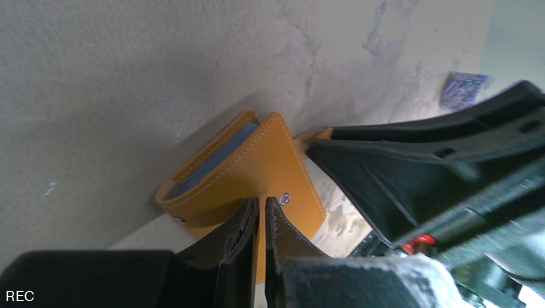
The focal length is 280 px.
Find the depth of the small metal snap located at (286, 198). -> approx. 6.7 inches
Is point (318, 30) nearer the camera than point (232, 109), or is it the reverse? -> point (232, 109)
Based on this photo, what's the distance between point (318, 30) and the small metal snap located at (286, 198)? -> approx. 4.4 inches
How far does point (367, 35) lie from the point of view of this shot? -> approx. 8.6 inches
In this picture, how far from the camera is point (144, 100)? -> approx. 4.7 inches
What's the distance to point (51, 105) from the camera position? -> approx. 3.9 inches
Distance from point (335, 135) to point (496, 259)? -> approx. 4.5 inches
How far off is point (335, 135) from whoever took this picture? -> approx. 7.4 inches
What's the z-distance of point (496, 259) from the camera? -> approx. 5.8 inches
